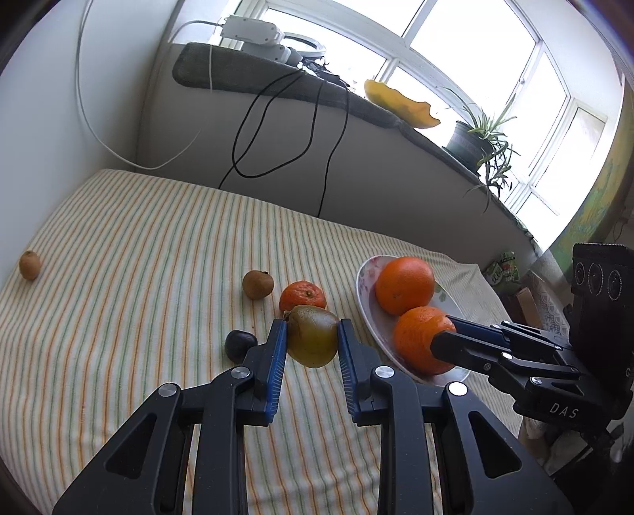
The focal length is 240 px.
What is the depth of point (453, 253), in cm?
70.8
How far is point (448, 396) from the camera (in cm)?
6.1
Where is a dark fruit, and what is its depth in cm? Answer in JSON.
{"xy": [238, 342], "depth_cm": 16.0}
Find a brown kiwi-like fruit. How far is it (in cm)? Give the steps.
Location: (258, 285)
Opposite edges: (242, 285), (274, 285)
Apparent size = 274 - 242 = 32 px
Actual size ≈ 2.8 cm
Distance = focal length · actual size / apparent size = 240 · 2.8 / 32 = 21.0 cm
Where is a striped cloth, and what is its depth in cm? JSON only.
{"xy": [135, 299], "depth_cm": 15.5}
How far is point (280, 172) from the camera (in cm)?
43.9
